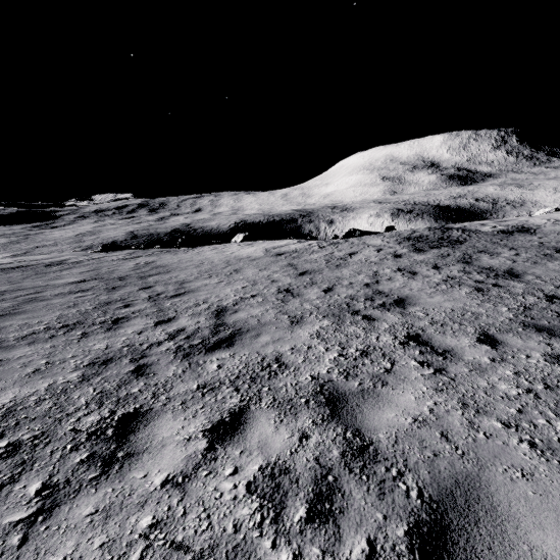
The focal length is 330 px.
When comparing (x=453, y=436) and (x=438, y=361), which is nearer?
(x=453, y=436)

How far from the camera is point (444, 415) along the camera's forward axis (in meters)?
3.15

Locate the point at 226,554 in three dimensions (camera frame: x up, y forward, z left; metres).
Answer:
(-1.64, 1.88, 0.32)

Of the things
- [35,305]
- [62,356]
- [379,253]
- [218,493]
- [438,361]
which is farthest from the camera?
[379,253]

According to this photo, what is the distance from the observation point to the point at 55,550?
1.94m

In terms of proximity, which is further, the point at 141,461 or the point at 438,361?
the point at 438,361

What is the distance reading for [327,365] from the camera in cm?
435

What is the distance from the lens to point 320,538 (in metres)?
1.97

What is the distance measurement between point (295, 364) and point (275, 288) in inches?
184

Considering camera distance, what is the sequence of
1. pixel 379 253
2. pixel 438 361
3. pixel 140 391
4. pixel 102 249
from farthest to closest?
pixel 102 249, pixel 379 253, pixel 438 361, pixel 140 391

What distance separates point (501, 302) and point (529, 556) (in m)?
6.15

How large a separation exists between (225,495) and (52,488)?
1370mm

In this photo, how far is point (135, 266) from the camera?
48.7 ft

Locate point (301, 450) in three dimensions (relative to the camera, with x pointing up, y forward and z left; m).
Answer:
(-1.47, 2.75, -0.18)

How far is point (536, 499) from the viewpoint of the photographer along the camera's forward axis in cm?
219

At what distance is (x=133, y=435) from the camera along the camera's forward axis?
306cm

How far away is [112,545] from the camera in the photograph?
196 cm

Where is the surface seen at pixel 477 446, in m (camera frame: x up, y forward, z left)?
(-1.41, 2.72, -1.66)

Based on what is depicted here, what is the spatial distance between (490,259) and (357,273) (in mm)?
4503

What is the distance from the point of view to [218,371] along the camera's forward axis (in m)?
4.35

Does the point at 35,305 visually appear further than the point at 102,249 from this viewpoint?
No

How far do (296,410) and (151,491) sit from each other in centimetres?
151

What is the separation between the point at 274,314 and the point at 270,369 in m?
2.49
